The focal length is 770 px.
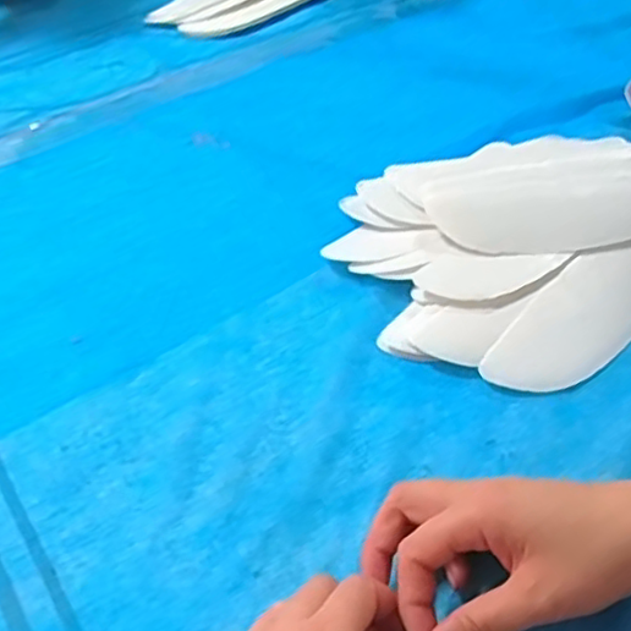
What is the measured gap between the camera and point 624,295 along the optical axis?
45.6 centimetres

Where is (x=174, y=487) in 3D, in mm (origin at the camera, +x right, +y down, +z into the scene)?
(-72, 92, 424)

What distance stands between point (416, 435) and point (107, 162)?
36.0 cm

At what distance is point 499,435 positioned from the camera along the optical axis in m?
0.41

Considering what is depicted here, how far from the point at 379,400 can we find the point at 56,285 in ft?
0.80

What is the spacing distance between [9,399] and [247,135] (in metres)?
0.28

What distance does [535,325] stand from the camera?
0.44 m

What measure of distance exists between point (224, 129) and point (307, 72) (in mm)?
106

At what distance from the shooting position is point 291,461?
0.42m

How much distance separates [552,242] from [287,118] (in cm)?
26.5

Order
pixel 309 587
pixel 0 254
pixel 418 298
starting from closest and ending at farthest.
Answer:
pixel 309 587
pixel 418 298
pixel 0 254

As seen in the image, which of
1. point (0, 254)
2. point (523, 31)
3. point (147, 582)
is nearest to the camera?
point (147, 582)

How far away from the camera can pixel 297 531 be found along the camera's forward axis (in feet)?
1.28

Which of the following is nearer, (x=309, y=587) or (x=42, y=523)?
(x=309, y=587)

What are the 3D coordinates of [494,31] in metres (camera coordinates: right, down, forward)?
(0.164, -0.252, 0.717)

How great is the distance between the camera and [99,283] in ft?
1.83

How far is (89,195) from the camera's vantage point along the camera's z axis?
62.9 cm

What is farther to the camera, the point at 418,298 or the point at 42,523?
the point at 418,298

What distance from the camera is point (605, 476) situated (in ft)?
1.23

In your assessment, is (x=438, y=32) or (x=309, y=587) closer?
(x=309, y=587)

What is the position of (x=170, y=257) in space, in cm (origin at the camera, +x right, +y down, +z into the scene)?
(-9.2, -3.5, 56.5)

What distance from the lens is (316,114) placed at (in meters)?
0.67

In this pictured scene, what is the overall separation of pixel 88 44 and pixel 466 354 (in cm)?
53.8
